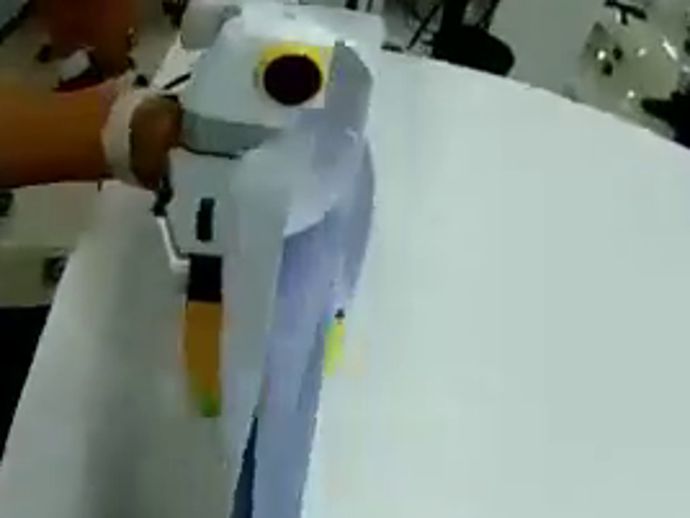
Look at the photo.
Query: How far off is the tabletop @ <552, 429> from whoever took this picture? Use a full sentence.
Result: The distance from the camera to the tabletop @ <552, 429> is 34.1cm.
Query: Which would the camera see as farther away: the surface at <544, 96> or the surface at <68, 78>? Use a full sentence.
Result: Of the surface at <544, 96> and the surface at <68, 78>, the camera is farther from the surface at <68, 78>.
Query: Let me check the distance from the surface at <39, 240> to the surface at <261, 127>. Use a full sentence.
Result: From the surface at <39, 240> to the surface at <261, 127> it is 130.1cm.
